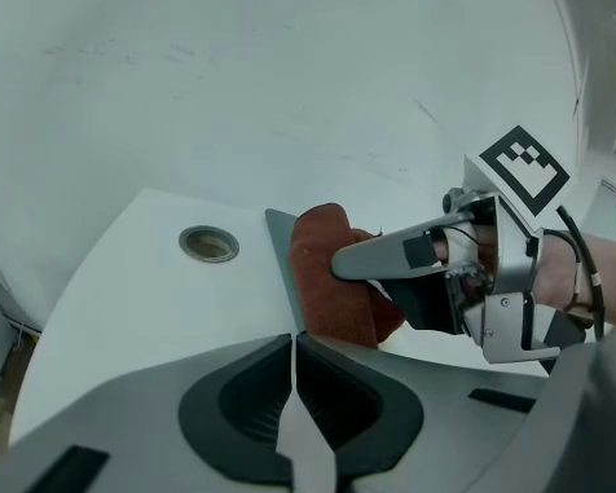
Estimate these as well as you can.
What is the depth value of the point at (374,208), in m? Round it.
approximately 0.43m
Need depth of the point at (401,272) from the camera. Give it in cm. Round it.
approximately 13cm
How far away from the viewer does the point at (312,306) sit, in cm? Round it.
approximately 15cm
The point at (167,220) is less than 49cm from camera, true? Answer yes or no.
yes
